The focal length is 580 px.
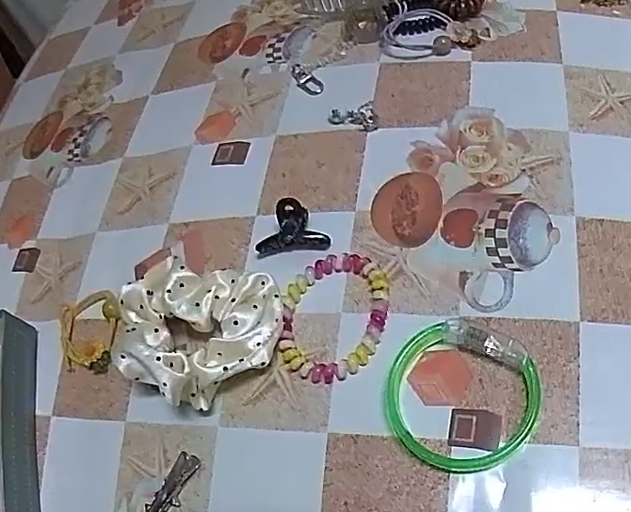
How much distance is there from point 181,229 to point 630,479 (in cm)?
30.9

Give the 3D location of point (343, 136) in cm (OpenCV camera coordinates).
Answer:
(1.6, -8.0, 38.2)

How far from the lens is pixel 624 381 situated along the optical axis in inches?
10.18

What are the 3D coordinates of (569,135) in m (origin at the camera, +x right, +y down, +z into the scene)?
(0.154, -0.084, 0.340)

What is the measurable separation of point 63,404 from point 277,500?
16.5 cm

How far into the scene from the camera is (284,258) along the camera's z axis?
348mm

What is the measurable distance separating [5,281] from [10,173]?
4.66 inches

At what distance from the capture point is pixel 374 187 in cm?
35.5

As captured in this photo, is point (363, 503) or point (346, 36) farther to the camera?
point (346, 36)

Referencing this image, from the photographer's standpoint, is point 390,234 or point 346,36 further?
point 346,36

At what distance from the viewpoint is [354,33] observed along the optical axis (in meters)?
0.43

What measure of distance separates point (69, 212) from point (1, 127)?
191mm

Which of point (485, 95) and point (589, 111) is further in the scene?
point (485, 95)

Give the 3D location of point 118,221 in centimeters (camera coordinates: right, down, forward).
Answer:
(-14.2, -3.1, 40.5)

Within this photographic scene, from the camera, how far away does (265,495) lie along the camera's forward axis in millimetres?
283

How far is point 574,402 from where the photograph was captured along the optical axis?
0.26 metres

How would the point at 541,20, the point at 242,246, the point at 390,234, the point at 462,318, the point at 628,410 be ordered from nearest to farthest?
1. the point at 628,410
2. the point at 462,318
3. the point at 390,234
4. the point at 242,246
5. the point at 541,20

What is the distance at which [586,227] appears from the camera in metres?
0.30

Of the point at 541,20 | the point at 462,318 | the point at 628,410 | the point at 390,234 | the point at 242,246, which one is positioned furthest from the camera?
the point at 541,20

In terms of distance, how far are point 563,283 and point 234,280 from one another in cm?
18.1

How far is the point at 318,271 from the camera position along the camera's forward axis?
0.33 metres

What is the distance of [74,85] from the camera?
0.51m

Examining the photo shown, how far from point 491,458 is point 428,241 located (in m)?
0.13
